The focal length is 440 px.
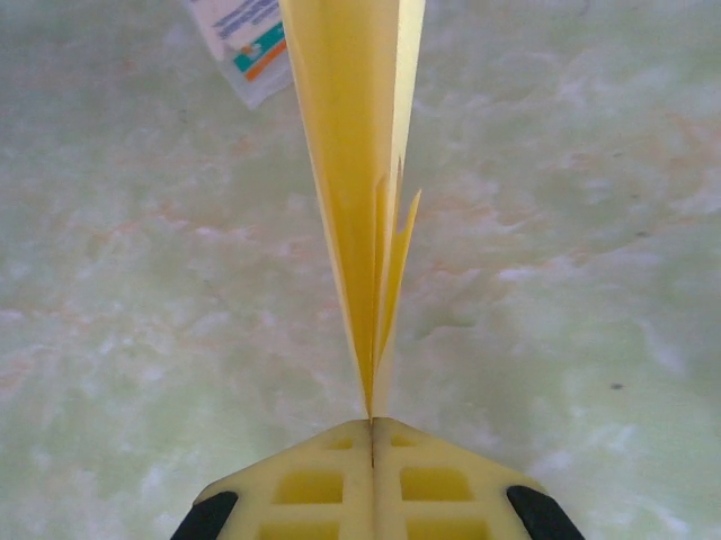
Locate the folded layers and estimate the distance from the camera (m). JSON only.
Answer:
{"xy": [358, 191], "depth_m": 0.096}

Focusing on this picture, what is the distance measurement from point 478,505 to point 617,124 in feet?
0.722

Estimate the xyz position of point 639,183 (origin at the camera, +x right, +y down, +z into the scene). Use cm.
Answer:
(13.3, -4.2, 21.0)

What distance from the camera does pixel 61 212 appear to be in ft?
0.978

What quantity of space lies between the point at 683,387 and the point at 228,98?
293mm

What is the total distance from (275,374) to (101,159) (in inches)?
7.74

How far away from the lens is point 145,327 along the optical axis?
0.864 ft

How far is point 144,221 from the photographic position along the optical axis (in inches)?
10.98

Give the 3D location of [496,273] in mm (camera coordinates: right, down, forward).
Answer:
(66, 2, 218)

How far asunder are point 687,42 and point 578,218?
10.5 centimetres

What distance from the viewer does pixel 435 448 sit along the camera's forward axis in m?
0.076

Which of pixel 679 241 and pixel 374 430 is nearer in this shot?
pixel 374 430

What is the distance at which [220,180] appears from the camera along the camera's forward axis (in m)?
0.270

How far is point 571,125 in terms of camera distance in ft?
0.732

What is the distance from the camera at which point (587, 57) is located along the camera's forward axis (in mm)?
228

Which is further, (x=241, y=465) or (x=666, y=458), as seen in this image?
(x=241, y=465)

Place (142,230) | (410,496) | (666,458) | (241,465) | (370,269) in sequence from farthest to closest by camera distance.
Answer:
(142,230) → (241,465) → (666,458) → (370,269) → (410,496)

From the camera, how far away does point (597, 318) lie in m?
0.203
